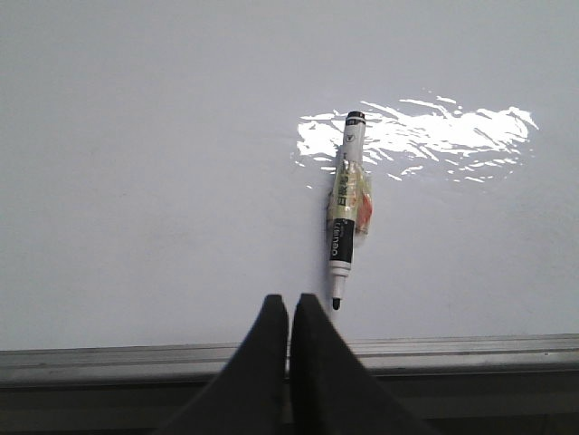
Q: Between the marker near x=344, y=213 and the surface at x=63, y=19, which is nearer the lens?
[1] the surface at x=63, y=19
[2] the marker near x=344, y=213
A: 2
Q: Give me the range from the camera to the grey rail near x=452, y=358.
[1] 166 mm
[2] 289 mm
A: 2
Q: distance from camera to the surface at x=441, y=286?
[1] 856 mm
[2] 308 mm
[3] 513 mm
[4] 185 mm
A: 2
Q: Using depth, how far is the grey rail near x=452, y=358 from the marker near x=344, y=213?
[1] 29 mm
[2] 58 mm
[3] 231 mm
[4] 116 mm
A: 4
